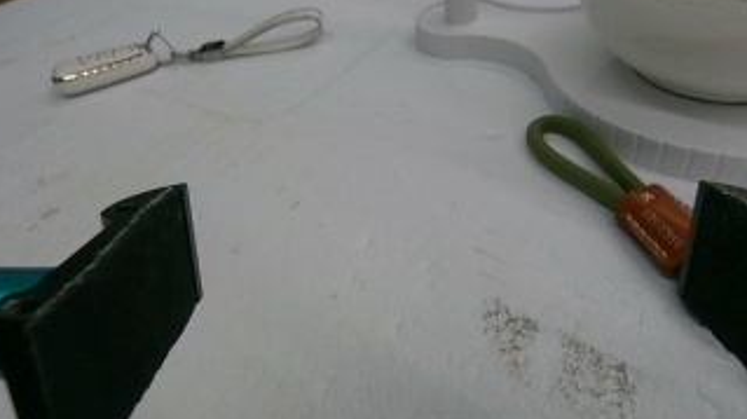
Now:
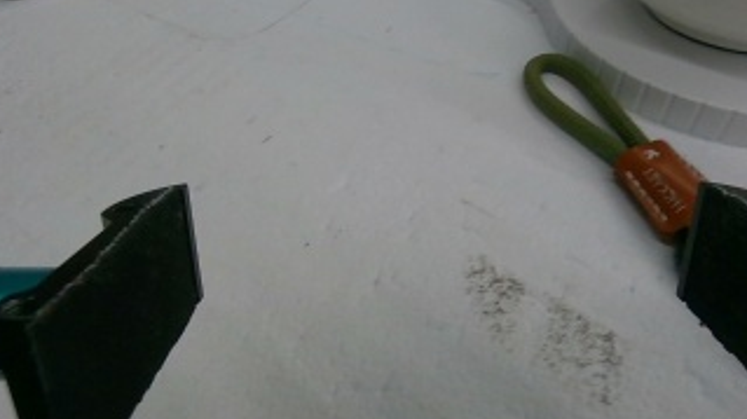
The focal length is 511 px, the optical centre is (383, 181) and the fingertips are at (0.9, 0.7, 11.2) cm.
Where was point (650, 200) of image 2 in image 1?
[650, 239]
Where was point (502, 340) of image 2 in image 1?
[519, 375]
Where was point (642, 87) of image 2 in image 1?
[636, 139]
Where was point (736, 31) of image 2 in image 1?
[717, 84]
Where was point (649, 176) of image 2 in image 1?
[647, 217]
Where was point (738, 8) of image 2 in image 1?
[713, 63]
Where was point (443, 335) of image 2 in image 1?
[464, 373]
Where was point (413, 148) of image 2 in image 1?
[428, 206]
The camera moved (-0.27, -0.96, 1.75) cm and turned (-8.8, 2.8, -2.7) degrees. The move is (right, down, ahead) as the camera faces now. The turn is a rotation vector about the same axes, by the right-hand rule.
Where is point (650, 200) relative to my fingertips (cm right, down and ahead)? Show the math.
Same point in image 1: (650, 239)
Lens distortion: small
Corrected for the turn = (650, 239) rotated by (8.8, -2.8, 2.7) degrees = (616, 171)
Parallax in x = 616 - 650 = -34 px
Pixels from centre = 616 - 383 = 233 px
Depth = (focal length * move right - pixels from centre * move ahead) / parallax = (511 * (-0.27) - 233 * 1.75) / (-34) = (-137.97 - 407.75) / (-34) = -545.72 / (-34) = 16.1 cm
Right of the camera = (x - centre x) * depth / focal length = (650 - 383) * 16.1 / 511 = 8.4 cm
Down from the camera = (y - centre y) * depth / focal length = (200 - 181) * 16.1 / 511 = 0.6 cm
From the fingertips = (right, down, depth) - fingertips = (8.4, 0.6, 16.1) - (0.9, 0.7, 11.2) = (7.5, -0.1, 4.9) cm
Between the fingers? no
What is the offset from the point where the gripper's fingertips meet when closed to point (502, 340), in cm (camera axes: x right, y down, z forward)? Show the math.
Same point in image 1: (519, 375)
Lens distortion: small
Corrected for the turn = (519, 375) rotated by (8.8, -2.8, 2.7) degrees = (480, 293)
Parallax in y = 293 - 340 = -47 px
Pixels from centre = 293 - 181 = 112 px
Depth = (focal length * move down - pixels from centre * move ahead) / parallax = (511 * (-0.96) - 112 * 1.75) / (-47) = (-490.56 - 196) / (-47) = -686.56 / (-47) = 14.6 cm
Right of the camera = (x - centre x) * depth / focal length = (502 - 383) * 14.6 / 511 = 3.4 cm
Down from the camera = (y - centre y) * depth / focal length = (340 - 181) * 14.6 / 511 = 4.5 cm
From the fingertips = (right, down, depth) - fingertips = (3.4, 4.5, 14.6) - (0.9, 0.7, 11.2) = (2.5, 3.8, 3.4) cm
Between the fingers? no
